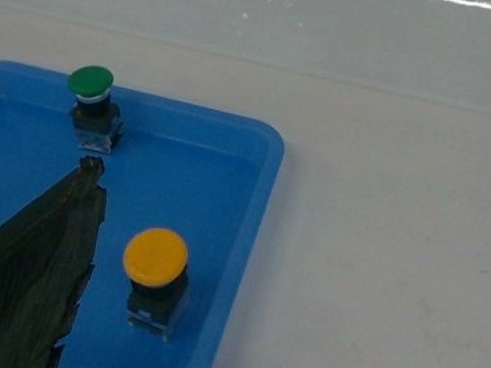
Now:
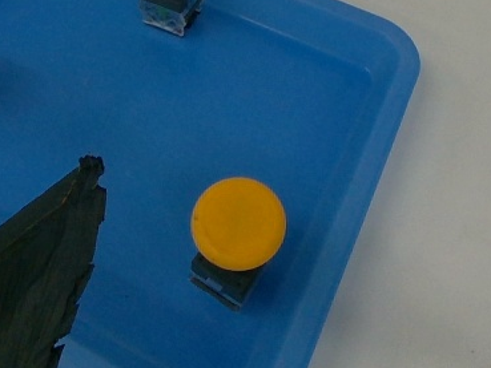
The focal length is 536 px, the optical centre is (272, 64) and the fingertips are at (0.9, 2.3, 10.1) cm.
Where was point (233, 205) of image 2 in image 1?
[151, 245]
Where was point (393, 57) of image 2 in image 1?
[265, 146]
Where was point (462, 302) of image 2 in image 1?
[329, 307]
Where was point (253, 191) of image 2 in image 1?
[163, 235]
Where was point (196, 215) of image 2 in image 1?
[126, 255]
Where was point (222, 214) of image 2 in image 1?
[144, 251]
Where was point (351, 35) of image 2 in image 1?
[235, 134]
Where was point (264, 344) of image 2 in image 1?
[185, 355]
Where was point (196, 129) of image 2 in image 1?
[124, 218]
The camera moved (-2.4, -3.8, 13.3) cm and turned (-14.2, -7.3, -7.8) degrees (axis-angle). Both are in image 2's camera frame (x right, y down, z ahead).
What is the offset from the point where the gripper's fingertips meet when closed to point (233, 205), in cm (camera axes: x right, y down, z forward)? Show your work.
In image 1: (151, 245)
Lens distortion: small
Without the rotation = (151, 245) rotated by (14.2, 7.3, 7.8) degrees = (212, 92)
Shift in y = 92 - 205 = -113 px
Pixels from centre = 92 - 64 = 28 px
Depth = (focal length * move down - pixels from centre * move ahead) / shift = (536 * (-3.8) - 28 * 13.3) / (-113) = (-2036.8 - 372.4) / (-113) = -2409.2 / (-113) = 21.3 cm
Right of the camera = (x - centre x) * depth / focal length = (233 - 272) * 21.3 / 536 = -1.5 cm
Down from the camera = (y - centre y) * depth / focal length = (205 - 64) * 21.3 / 536 = 5.6 cm
From the fingertips = (right, down, depth) - fingertips = (-1.5, 5.6, 21.3) - (0.9, 2.3, 10.1) = (-2.4, 3.3, 11.2) cm
Between the fingers? no
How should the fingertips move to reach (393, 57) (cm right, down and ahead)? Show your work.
In image 1: (265, 146)
Lens distortion: small
Without the rotation = (265, 146) rotated by (14.2, 7.3, 7.8) degrees = (332, 16)
Shift in x = 332 - 393 = -61 px
Pixels from centre = 332 - 272 = 60 px
Depth = (focal length * move right - pixels from centre * move ahead) / shift = (536 * (-2.4) - 60 * 13.3) / (-61) = (-1286.4 - 798) / (-61) = -2084.4 / (-61) = 34.2 cm
Right of the camera = (x - centre x) * depth / focal length = (393 - 272) * 34.2 / 536 = 7.7 cm
Down from the camera = (y - centre y) * depth / focal length = (57 - 64) * 34.2 / 536 = -0.4 cm
From the fingertips = (right, down, depth) - fingertips = (7.7, -0.4, 34.2) - (0.9, 2.3, 10.1) = (6.8, -2.7, 24.1) cm
Between the fingers? no
